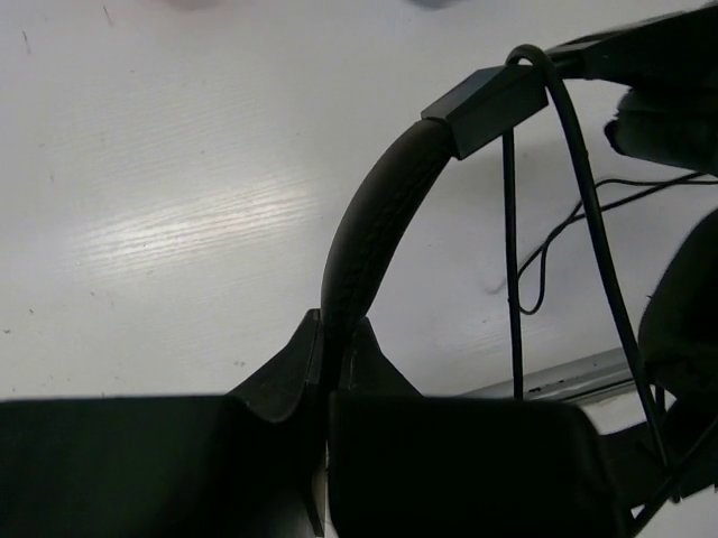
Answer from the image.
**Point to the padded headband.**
366,224

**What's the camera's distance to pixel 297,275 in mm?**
376mm

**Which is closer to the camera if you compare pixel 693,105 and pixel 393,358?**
Pixel 693,105

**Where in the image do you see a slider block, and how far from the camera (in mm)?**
484,107, 107mm

